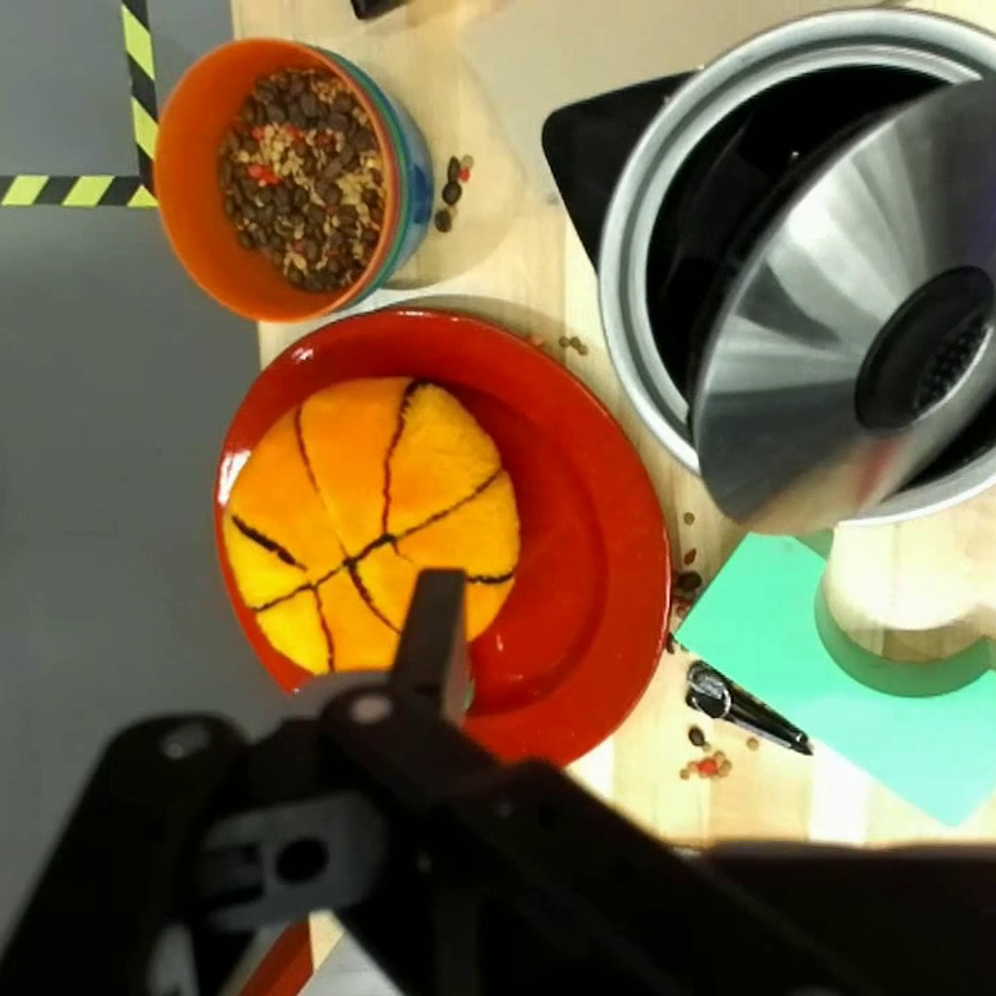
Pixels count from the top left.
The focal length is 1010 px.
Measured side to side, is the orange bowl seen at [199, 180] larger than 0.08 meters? yep
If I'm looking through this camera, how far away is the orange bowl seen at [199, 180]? 47.6 centimeters
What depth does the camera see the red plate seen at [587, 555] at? 50.6 centimeters
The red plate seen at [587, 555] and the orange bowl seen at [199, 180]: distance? 25.6 centimeters
